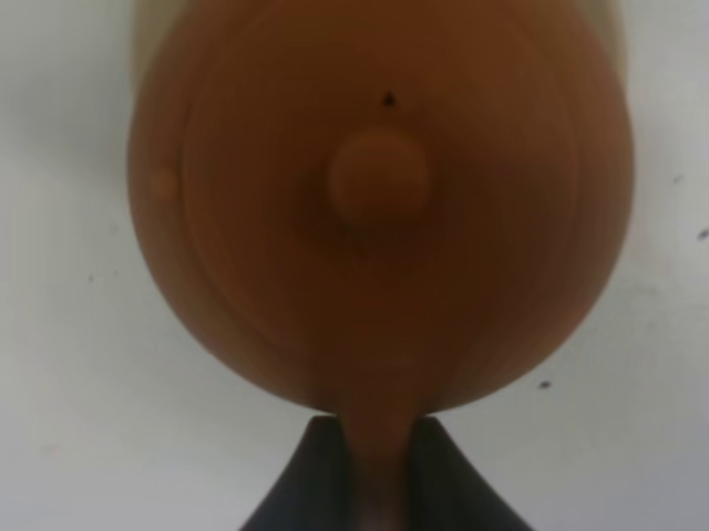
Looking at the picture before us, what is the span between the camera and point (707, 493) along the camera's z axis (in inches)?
7.31
